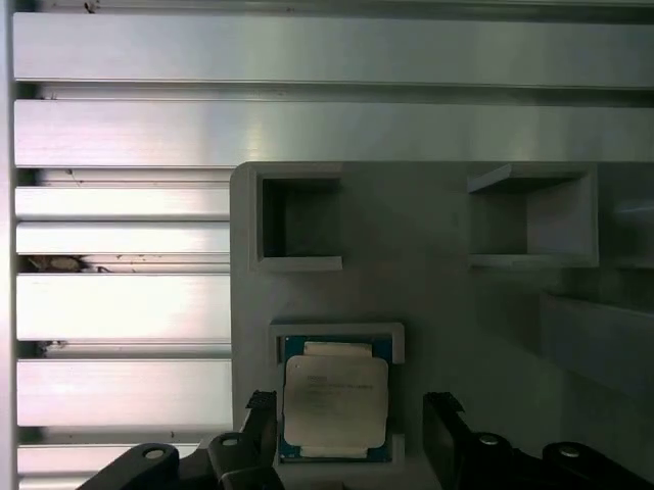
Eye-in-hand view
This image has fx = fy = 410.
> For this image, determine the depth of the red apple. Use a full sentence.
I don't see the red apple anywhere in the frame.
> Locate a grey holder and estimate the distance from the camera (cm).
(x=429, y=296), 18.4 cm
> Locate the flat silvery-white square cpu and estimate the distance from the camera (cm).
(x=336, y=399), 16.8 cm
> Estimate the distance between the camera and pixel (x=566, y=213). Tell me briefly.
Approximately 15.6 cm.
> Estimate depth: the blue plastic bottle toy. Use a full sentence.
I don't see the blue plastic bottle toy anywhere in the frame.
> What is the distance between the camera and pixel (x=492, y=339)? Tell me briefly.
That's 18.5 cm.
